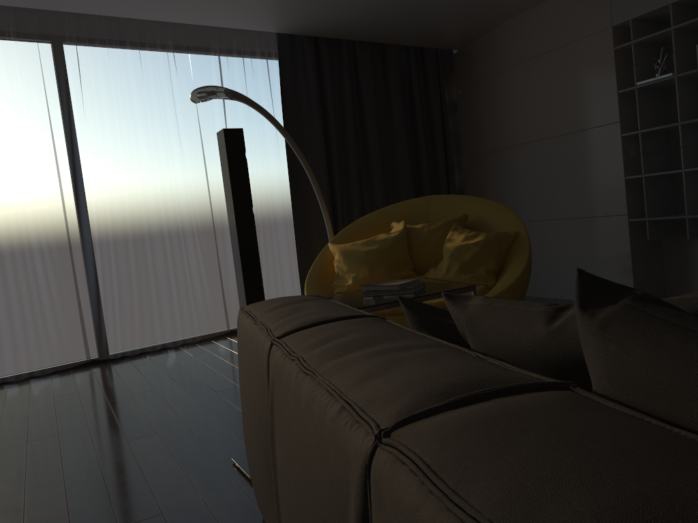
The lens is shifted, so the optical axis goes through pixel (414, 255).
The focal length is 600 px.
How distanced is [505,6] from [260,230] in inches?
112

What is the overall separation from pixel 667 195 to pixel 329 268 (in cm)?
258

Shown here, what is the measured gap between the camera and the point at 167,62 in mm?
4893

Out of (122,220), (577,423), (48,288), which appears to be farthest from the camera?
(122,220)

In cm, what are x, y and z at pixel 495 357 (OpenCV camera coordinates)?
(13, 16, 94)

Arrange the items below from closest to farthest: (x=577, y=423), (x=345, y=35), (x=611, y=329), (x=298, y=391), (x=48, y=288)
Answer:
1. (x=577, y=423)
2. (x=611, y=329)
3. (x=298, y=391)
4. (x=48, y=288)
5. (x=345, y=35)

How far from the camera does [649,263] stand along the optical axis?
15.3ft

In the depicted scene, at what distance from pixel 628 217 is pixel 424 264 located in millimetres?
1669

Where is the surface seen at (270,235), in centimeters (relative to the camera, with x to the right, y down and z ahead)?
(-132, -18, 546)

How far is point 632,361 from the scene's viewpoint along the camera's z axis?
0.63 metres

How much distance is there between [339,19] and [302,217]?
1.68m

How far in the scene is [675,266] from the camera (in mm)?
4682

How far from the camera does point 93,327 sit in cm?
458

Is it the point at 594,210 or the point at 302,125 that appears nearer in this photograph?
the point at 594,210

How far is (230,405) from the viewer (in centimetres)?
312

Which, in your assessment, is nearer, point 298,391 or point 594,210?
point 298,391

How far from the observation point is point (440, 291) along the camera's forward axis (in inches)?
95.8

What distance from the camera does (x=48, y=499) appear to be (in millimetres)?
2187

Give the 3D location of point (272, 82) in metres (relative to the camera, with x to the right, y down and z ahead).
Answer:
(-1.31, -1.60, 5.54)

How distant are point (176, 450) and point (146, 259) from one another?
104 inches

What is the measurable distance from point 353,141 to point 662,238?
2817 millimetres

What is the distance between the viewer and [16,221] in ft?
14.0

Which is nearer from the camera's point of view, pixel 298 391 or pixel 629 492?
pixel 629 492
